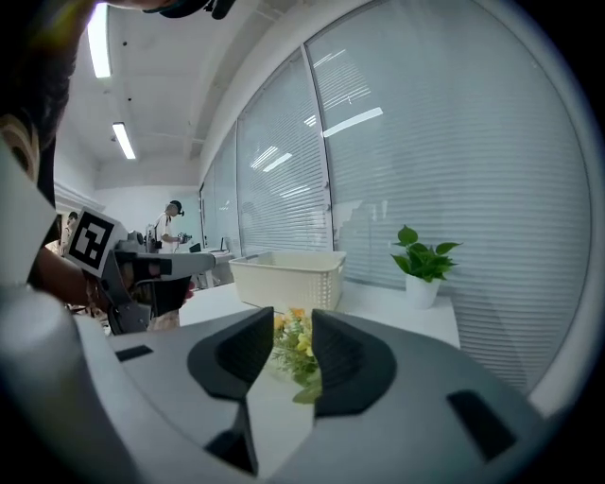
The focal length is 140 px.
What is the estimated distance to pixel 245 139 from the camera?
1197mm

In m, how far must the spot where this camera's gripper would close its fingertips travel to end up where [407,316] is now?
0.374

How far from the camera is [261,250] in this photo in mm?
1134

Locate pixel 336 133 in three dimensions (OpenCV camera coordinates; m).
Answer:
(0.175, -0.494, 0.556)

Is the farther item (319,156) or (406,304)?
(319,156)

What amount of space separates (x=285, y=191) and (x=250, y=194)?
0.471m

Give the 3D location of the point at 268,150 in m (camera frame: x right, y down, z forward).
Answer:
(-0.212, -0.657, 0.928)

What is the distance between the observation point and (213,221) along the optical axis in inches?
93.51

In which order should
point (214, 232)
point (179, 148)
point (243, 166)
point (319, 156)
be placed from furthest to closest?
point (179, 148) → point (214, 232) → point (243, 166) → point (319, 156)

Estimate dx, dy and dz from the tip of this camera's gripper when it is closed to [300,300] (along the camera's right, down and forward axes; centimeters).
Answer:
(1.2, 9.3, 22.9)

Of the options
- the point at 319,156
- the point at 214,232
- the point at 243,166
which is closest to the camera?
the point at 319,156

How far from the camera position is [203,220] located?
3282 mm

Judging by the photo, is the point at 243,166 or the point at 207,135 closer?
the point at 243,166

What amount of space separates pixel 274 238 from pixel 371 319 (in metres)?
0.785

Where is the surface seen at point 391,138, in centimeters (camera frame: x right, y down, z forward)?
(34.2, -37.4, 39.9)

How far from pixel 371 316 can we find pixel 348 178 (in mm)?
516

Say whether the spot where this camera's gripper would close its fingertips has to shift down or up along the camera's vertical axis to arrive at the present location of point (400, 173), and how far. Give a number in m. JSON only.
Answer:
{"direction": "up", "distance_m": 0.288}

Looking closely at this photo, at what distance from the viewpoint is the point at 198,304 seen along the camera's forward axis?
42.3 centimetres

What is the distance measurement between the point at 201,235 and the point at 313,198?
3.909m

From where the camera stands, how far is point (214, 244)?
2525 millimetres

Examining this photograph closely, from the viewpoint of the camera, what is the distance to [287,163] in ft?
2.633

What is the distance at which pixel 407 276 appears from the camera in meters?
0.334

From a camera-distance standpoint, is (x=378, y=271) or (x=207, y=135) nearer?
(x=378, y=271)

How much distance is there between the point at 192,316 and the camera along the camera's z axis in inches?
13.80

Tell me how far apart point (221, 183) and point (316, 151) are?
1.692 metres

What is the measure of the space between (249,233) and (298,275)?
106.1 centimetres

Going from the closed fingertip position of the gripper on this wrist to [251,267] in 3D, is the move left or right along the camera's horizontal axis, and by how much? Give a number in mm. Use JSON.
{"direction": "left", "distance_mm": 125}
